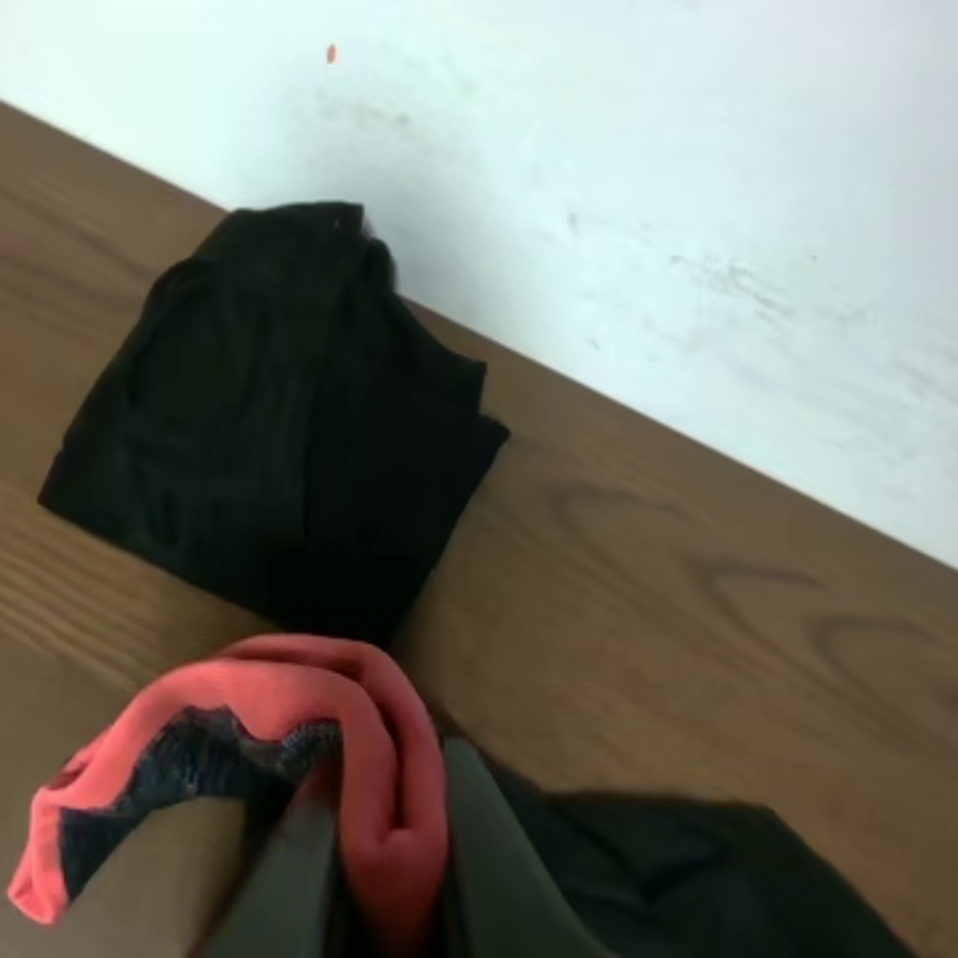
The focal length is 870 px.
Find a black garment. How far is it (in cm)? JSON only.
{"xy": [278, 453], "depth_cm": 49.3}
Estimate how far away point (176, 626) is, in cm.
51.4
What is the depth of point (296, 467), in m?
0.490
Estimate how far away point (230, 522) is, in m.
0.478
